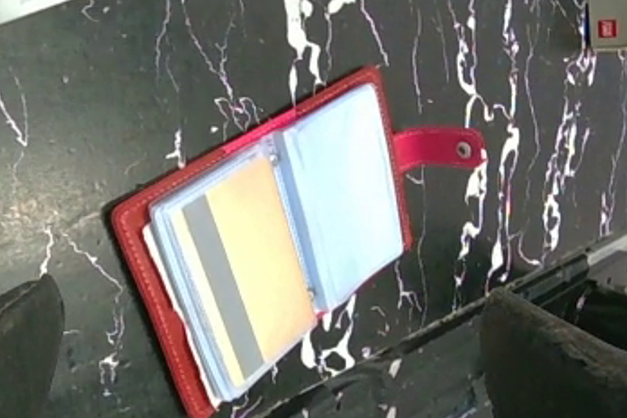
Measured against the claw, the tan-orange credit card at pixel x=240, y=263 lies left.
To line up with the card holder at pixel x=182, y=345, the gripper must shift left.
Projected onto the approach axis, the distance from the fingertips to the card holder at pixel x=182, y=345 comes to 6.0 cm.
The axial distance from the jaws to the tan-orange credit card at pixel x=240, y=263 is 8.9 cm.
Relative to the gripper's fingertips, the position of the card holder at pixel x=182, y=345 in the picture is lower.
